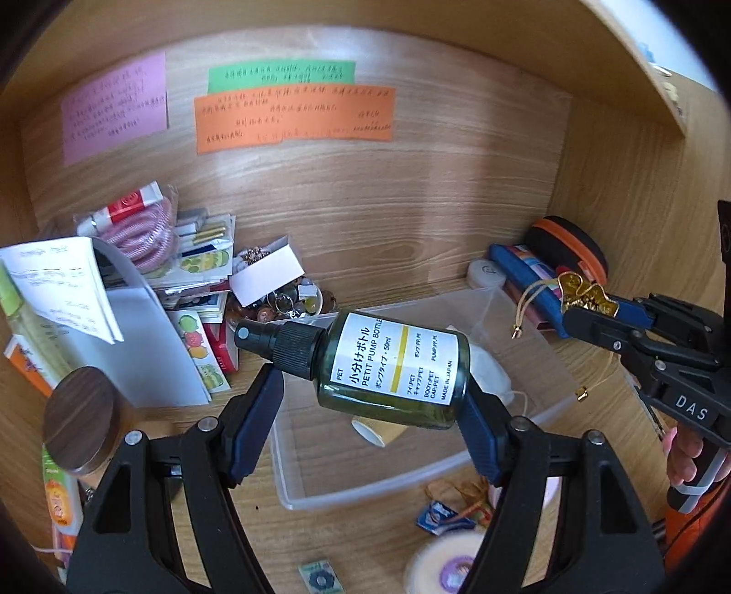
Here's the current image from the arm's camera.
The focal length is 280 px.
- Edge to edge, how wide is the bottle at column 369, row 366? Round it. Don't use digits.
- Four centimetres
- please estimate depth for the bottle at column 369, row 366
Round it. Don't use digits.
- Nine centimetres
